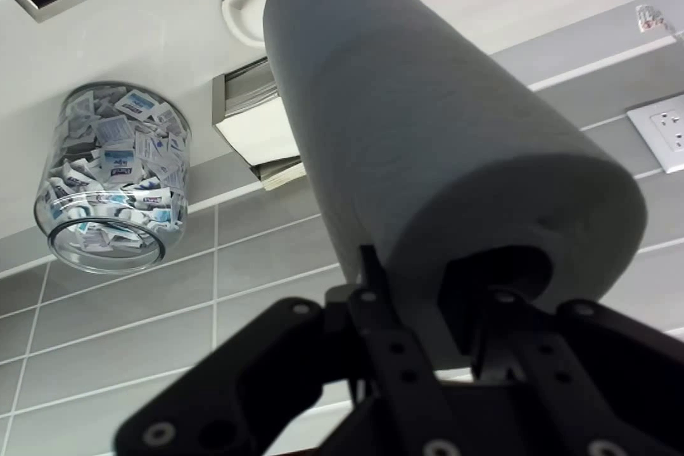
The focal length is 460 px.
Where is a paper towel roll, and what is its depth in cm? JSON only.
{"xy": [454, 171], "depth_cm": 13.0}
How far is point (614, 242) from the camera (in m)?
0.15
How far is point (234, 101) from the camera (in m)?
0.72
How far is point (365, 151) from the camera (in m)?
0.16
